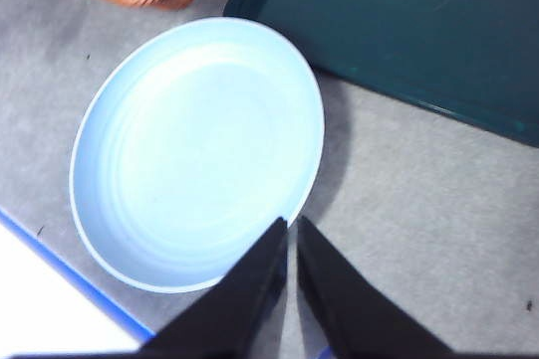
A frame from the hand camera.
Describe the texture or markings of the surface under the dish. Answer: The surface is grey and mottled, with a fine speckled look and a few small dark specks.
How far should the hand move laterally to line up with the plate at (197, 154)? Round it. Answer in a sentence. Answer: Measured sideways from the fingers, the position of the plate at (197, 154) is 3 inches left.
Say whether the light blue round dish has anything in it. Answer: The light blue dish is empty.
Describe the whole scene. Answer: A shallow, light blue round dish sits on a grey surface, with part of a dark teal object at the upper right and a bit of an orange object at the top edge. A white object with a blue edge is partly visible at the lower left. The blurry black fingers of the gripper reach in from the bottom.
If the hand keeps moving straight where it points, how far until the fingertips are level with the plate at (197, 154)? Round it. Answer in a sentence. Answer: To be level with the plate at (197, 154), the gripper must still advance 8 inches.
